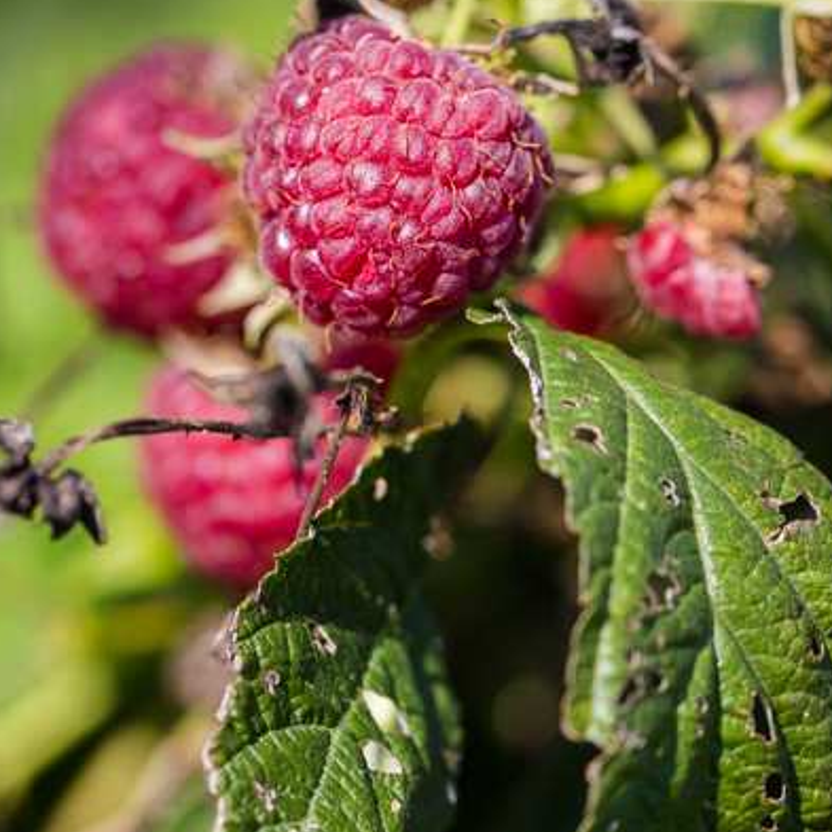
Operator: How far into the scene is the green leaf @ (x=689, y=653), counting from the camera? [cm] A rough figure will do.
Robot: 11 cm
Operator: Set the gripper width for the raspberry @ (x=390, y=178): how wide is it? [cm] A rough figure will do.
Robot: 2 cm
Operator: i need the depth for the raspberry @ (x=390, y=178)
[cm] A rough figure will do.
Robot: 12 cm
